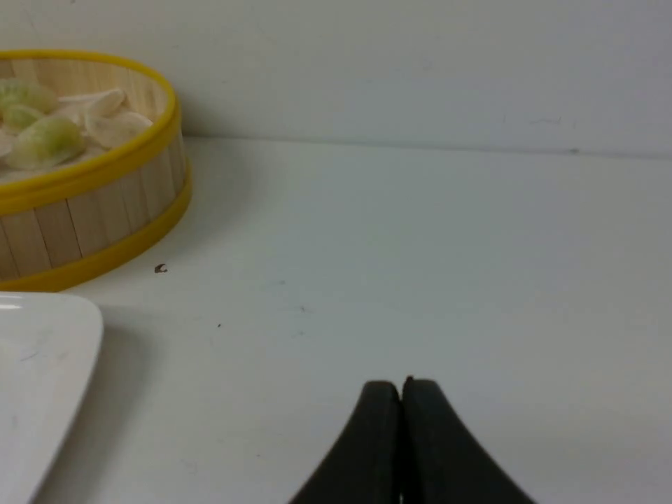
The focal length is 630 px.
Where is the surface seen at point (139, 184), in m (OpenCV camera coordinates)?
(-0.124, -0.043, 0.413)

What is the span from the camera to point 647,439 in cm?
29.2

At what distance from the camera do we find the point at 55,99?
1.820 feet

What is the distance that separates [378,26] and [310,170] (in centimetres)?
12.8

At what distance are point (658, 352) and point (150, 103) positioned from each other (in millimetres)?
411

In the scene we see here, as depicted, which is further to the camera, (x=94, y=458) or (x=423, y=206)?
(x=423, y=206)

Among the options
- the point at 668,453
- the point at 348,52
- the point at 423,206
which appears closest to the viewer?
the point at 668,453

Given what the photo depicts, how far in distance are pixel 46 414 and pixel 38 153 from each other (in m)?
0.23

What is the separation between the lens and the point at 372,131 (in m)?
0.57

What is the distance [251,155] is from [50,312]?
24.6 cm

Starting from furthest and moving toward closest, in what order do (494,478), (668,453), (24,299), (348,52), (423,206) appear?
1. (348,52)
2. (423,206)
3. (24,299)
4. (668,453)
5. (494,478)

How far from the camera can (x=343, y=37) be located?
1.725 ft

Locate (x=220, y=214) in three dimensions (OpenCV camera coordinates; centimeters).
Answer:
(-8.3, -2.7, 46.7)

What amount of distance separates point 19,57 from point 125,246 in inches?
9.55

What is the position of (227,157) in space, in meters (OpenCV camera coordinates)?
(-0.092, -0.080, 0.547)

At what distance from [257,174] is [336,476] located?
45.4cm

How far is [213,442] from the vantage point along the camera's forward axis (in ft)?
0.97

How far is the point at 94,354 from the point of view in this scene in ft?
1.03

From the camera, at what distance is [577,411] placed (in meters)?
0.31

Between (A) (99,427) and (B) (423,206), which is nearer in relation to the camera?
(A) (99,427)

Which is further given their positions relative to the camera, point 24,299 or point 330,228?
point 330,228

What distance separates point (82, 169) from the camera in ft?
1.23

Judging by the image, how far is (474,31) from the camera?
0.51m
